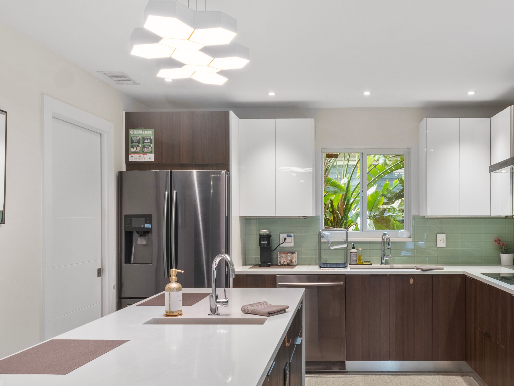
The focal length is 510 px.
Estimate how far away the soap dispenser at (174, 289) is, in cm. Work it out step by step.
Endpoints: (174, 268), (172, 316)
True span ≈ 22.6 cm
Span in pixels = √((174 − 172)² + (316 − 268)²) = 48 px
Distance = focal length × true span ÷ span in pixels = 510 × 22.6 ÷ 48 = 240.1 cm
